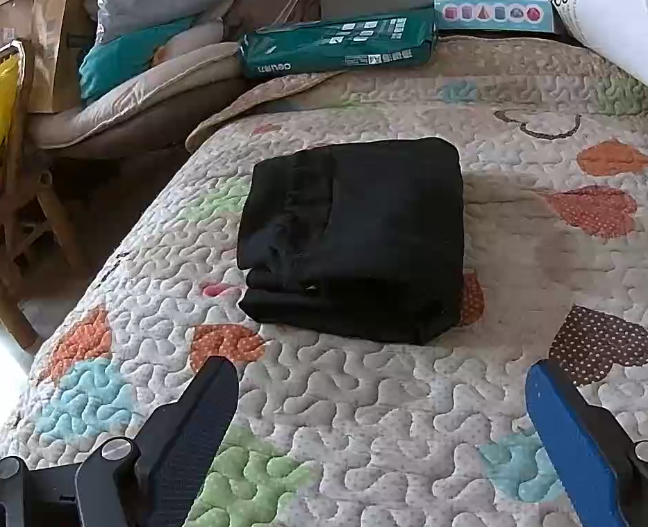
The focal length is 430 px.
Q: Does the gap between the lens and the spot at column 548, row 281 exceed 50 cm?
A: No
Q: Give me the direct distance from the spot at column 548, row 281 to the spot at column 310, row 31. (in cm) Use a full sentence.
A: The Euclidean distance from the spot at column 548, row 281 to the spot at column 310, row 31 measures 57.4 cm.
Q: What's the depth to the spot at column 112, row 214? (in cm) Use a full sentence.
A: The z-distance from the camera to the spot at column 112, row 214 is 122.4 cm.
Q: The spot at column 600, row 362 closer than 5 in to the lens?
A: No
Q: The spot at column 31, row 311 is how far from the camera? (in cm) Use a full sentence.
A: Measured from the camera, the spot at column 31, row 311 is 93.0 cm away.
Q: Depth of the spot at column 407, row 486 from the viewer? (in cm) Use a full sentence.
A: Seen from the camera, the spot at column 407, row 486 lies at a depth of 20.6 cm.
